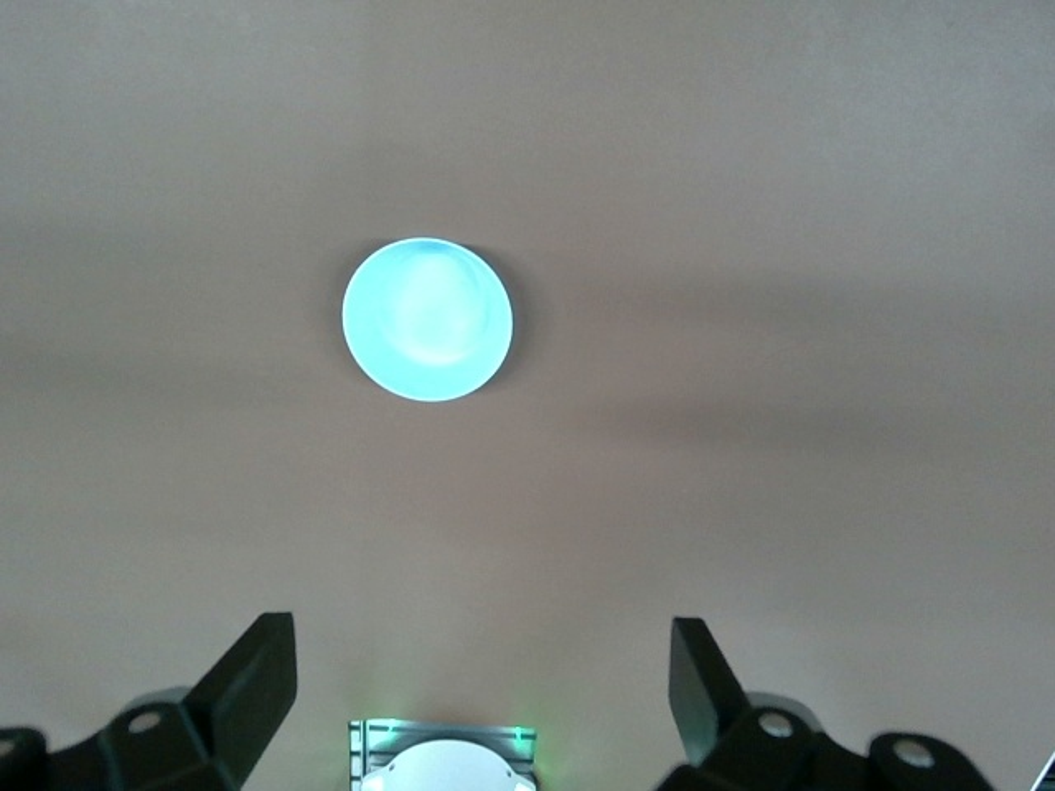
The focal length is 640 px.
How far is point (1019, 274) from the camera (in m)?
0.490
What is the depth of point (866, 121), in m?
0.444
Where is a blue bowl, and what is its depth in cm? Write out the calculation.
Pixel: (426, 313)
Edge pixels: (343, 319), (511, 319)
Apparent span = 511 - 343 = 168 px
True span ~ 12.1 cm
Distance from the camera = focal length * true span / apparent span = 640 * 12.1 / 168 = 46.1 cm
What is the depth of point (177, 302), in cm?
48.4
